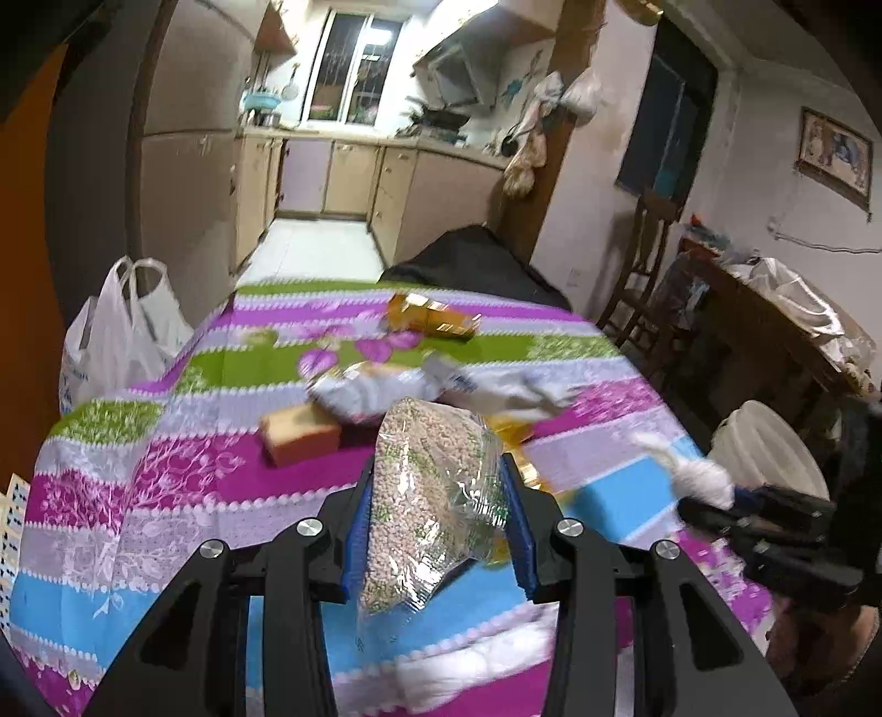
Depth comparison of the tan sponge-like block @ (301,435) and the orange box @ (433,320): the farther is the orange box.
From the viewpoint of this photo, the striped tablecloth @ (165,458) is 18.4 centimetres away.
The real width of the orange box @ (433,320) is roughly 4.2 centimetres.
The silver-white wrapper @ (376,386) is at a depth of 22.5 centimetres.
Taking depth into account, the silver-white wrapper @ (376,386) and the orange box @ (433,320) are 17.7 centimetres apart.
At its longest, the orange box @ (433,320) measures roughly 10.9 centimetres.
